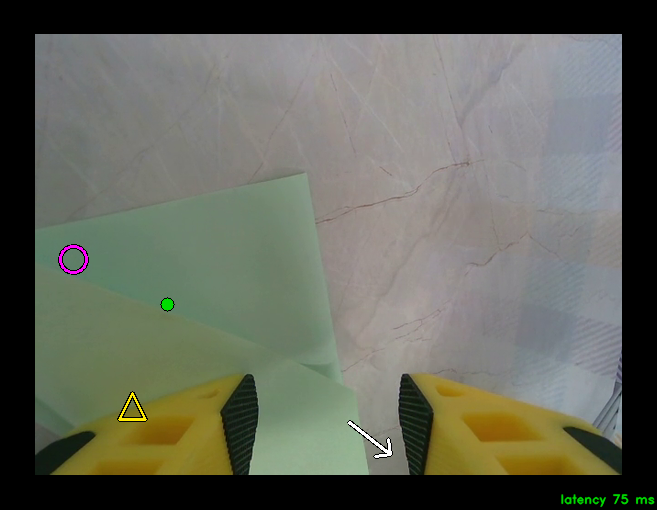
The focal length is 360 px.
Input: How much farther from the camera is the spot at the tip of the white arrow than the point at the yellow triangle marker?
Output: My estimate is 7.1 centimetres.
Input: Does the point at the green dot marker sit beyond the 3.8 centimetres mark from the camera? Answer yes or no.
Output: Yes
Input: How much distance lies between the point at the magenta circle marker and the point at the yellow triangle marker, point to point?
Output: Just about 3.3 centimetres.
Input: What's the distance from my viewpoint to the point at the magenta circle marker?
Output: That's 6.5 centimetres.
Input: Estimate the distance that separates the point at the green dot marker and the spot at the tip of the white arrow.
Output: ~11.6 centimetres
